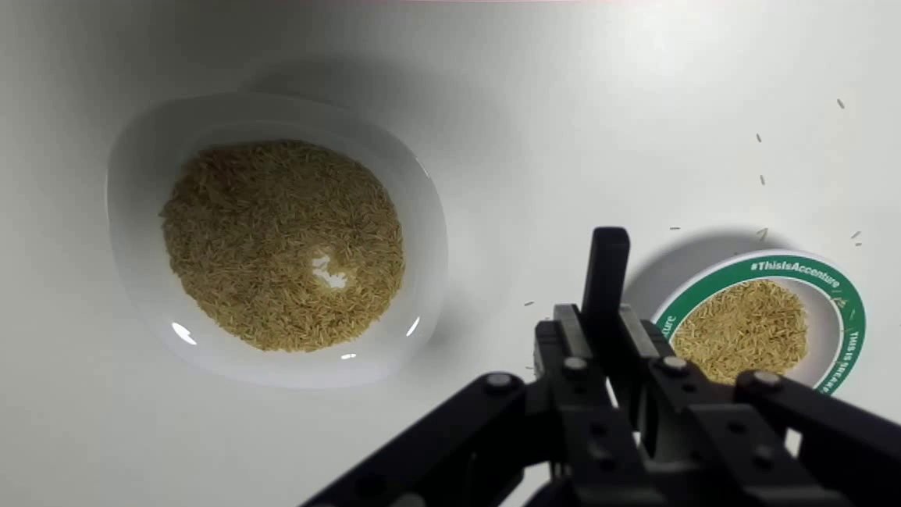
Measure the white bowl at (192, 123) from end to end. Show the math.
Actual size ≈ 21.8 cm
Endpoints: (110, 231), (446, 249)
Apparent size = √((446 − 110)² + (249 − 231)²) = 336 px
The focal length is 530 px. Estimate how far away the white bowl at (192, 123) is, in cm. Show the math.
Depth = focal length × actual size / apparent size = 530 × 21.8 / 336 = 34.4 cm
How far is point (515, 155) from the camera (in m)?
0.36
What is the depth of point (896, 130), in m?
0.36
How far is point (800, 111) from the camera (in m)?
0.36
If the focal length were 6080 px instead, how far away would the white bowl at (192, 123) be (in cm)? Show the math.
Depth = focal length × actual size / apparent size = 6080 × 21.8 / 336 = 394.5 cm
